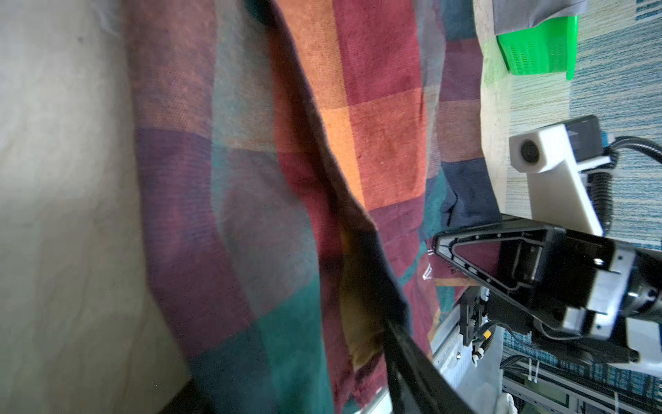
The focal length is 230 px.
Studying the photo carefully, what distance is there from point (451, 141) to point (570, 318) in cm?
14.1

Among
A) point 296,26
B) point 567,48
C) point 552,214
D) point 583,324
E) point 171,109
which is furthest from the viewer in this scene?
point 567,48

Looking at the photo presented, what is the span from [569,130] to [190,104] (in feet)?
0.829

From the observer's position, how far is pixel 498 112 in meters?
0.462

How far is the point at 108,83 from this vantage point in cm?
6.5

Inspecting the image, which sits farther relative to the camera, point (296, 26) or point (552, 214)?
point (552, 214)

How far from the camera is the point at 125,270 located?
72 millimetres

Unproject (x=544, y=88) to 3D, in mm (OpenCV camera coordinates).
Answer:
(545, -250, 552)

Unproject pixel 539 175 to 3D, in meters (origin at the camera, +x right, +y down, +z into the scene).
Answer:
(0.191, -0.020, 0.198)

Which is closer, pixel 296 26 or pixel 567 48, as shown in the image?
pixel 296 26

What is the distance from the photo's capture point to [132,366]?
0.247ft

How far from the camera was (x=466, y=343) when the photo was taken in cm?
33.9

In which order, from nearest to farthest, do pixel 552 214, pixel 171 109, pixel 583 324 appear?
pixel 171 109 → pixel 583 324 → pixel 552 214

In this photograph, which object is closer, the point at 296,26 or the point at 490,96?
the point at 296,26

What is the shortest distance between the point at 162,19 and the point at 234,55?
20 millimetres

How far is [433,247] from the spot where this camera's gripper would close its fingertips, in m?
0.143

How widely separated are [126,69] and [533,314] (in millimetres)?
274

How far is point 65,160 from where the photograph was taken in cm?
6.2

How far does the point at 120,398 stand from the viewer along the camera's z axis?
74mm

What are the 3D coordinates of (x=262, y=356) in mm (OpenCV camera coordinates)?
(-18, 49, 78)

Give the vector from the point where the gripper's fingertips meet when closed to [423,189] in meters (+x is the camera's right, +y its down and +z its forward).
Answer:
(0.068, -0.057, 0.052)

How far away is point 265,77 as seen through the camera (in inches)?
3.25

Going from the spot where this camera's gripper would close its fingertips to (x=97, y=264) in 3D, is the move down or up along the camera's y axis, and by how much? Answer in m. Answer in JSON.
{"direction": "up", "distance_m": 0.033}

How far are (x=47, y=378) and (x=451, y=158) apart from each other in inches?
9.75

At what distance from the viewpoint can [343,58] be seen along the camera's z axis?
0.341 ft

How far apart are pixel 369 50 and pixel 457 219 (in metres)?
0.159

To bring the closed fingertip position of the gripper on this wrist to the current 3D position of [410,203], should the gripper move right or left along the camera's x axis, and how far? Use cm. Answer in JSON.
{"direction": "right", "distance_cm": 5.6}
